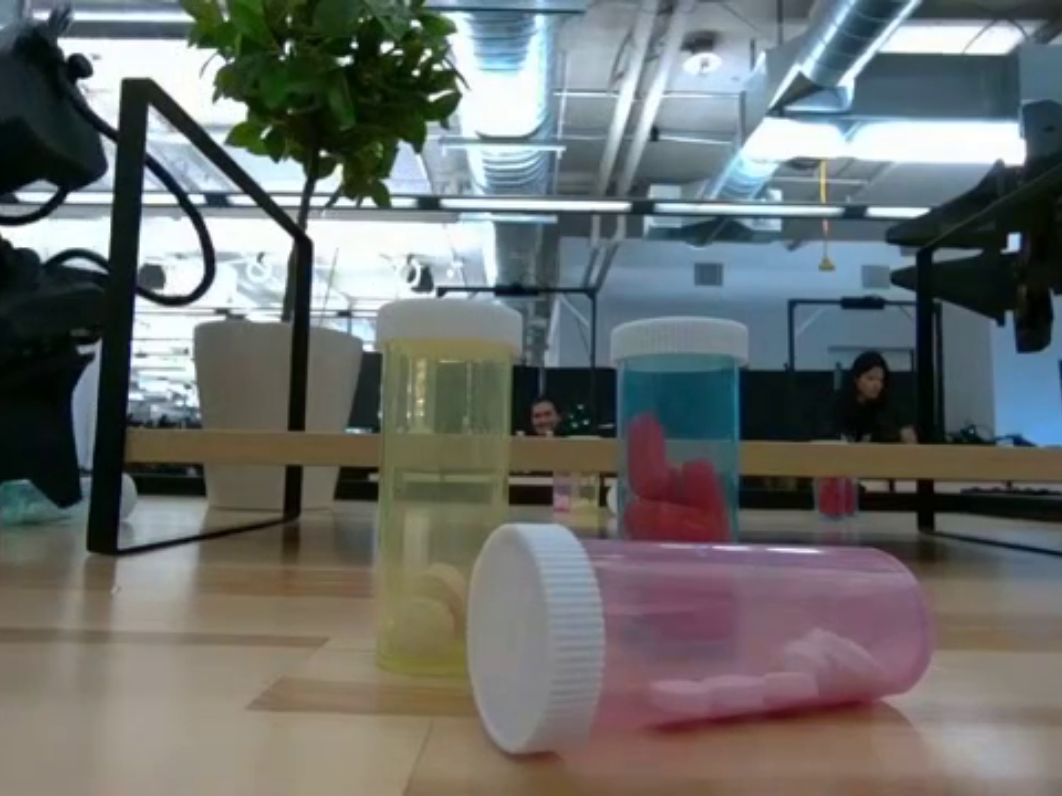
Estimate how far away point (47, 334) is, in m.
0.32
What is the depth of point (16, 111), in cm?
32.7
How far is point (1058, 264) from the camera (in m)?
0.45
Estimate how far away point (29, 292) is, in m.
0.32
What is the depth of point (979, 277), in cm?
50.5
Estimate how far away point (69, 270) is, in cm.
40.5
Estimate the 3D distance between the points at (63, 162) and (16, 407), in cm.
12.2
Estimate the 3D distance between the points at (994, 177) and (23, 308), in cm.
53.2
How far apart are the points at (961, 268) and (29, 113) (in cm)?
57.0
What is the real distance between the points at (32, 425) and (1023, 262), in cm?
60.1
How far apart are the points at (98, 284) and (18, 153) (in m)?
0.07
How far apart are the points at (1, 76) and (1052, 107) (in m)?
0.54
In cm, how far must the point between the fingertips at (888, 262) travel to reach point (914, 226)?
3.6
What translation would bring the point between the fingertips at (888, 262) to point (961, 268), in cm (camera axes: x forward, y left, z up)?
-0.1, -5.1, -0.5
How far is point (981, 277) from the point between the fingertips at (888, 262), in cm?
6.2
